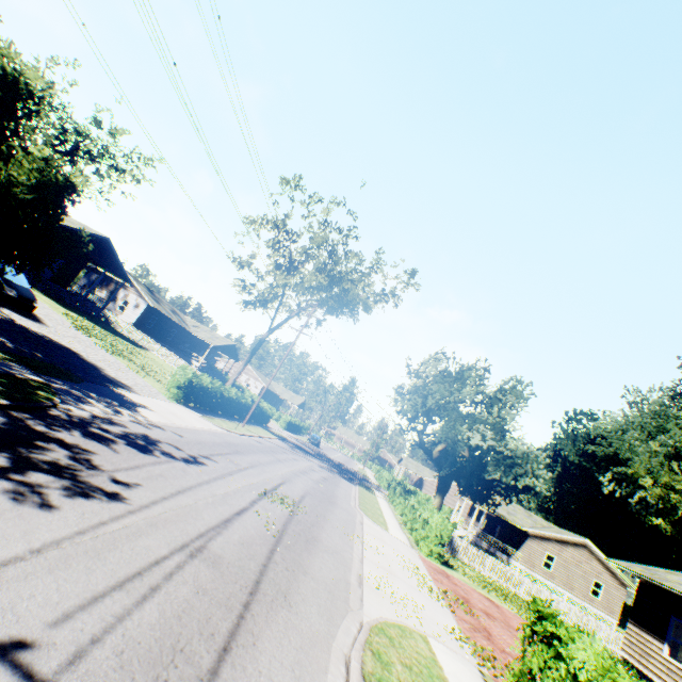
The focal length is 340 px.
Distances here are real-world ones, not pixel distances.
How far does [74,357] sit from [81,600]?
15.3 m

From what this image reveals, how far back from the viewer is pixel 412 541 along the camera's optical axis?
20.1 meters

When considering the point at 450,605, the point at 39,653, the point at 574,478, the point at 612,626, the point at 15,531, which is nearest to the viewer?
the point at 39,653

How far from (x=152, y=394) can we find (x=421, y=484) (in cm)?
6419

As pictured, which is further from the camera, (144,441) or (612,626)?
(612,626)

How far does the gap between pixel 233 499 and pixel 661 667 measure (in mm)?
18861

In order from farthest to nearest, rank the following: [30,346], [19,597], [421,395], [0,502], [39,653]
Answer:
[421,395] → [30,346] → [0,502] → [19,597] → [39,653]

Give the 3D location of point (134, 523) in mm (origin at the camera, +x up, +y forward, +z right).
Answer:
(-3264, 6090, -3682)

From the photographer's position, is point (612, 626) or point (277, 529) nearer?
point (277, 529)

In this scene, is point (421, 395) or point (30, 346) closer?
point (30, 346)

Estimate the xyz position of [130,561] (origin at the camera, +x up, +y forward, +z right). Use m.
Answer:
(-3.29, 5.09, -3.14)

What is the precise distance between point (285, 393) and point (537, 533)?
53054 millimetres

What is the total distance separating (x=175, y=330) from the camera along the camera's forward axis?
5222cm

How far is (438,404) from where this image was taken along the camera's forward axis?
25.1 m

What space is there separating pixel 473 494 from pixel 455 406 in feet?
34.5

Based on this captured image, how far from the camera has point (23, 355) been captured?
479 inches

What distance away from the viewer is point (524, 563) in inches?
1422

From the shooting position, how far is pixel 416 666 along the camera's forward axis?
21.3 ft

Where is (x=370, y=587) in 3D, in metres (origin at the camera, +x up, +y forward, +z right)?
(-6.70, 9.26, 0.80)

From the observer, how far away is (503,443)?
2461 centimetres

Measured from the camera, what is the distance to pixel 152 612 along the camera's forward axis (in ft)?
14.4

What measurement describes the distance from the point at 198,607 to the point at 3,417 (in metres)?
6.02

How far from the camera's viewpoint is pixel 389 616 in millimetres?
8156
